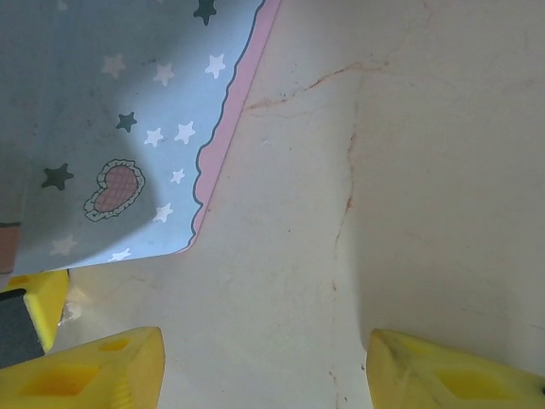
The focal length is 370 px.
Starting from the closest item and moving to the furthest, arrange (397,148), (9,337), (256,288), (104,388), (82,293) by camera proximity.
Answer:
(104,388)
(397,148)
(256,288)
(9,337)
(82,293)

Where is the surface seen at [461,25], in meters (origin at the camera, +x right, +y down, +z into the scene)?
(0.041, -0.039, 0.081)

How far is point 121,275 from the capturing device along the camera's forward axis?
0.160 metres

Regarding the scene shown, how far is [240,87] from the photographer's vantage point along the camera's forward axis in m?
0.110

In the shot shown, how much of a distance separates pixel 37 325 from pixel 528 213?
0.181 m

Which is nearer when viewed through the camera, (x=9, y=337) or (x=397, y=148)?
(x=397, y=148)

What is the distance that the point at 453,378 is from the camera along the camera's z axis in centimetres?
7.2

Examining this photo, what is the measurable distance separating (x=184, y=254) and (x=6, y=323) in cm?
8.2

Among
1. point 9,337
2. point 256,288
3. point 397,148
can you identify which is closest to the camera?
point 397,148

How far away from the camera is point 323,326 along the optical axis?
10.2 centimetres

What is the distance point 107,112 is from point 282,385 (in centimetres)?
9.0

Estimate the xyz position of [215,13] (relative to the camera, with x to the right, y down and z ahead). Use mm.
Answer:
(-14, -47, 92)

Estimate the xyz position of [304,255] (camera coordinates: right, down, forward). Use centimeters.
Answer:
(0.9, 1.4, 10.5)

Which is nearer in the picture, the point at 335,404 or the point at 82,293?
the point at 335,404

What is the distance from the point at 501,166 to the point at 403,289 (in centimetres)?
3.4

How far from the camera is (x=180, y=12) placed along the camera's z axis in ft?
0.277

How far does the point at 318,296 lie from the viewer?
10.3 centimetres

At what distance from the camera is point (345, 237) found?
98 millimetres

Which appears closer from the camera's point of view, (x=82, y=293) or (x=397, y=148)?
(x=397, y=148)

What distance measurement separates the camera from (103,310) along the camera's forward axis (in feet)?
0.557

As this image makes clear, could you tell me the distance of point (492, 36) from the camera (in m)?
0.078

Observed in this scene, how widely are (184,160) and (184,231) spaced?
2.6cm

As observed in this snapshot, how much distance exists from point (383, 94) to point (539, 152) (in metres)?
0.035
